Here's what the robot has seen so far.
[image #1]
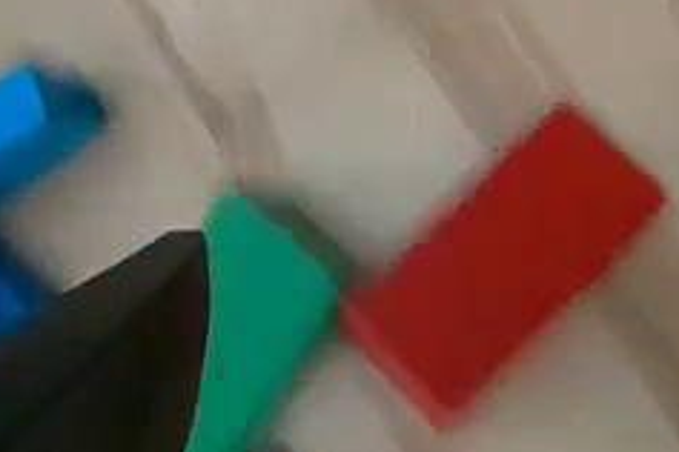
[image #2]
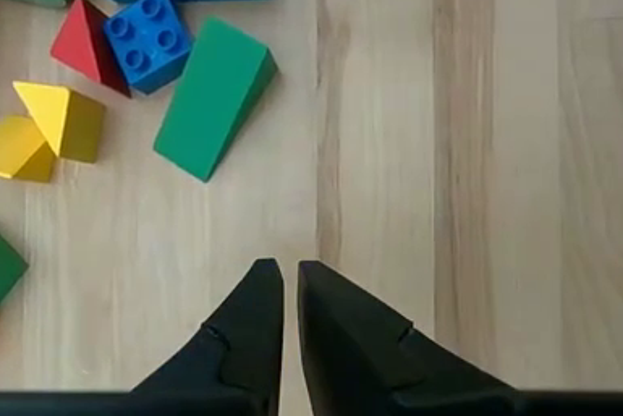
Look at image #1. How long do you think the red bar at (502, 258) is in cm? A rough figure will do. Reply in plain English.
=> Looks like 6 centimeters.
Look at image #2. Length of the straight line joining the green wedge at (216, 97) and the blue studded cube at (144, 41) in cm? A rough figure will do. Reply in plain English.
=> About 4 centimeters, straight-line.
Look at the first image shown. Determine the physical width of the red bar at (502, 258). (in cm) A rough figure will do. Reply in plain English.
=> Somewhere near 3 centimeters.
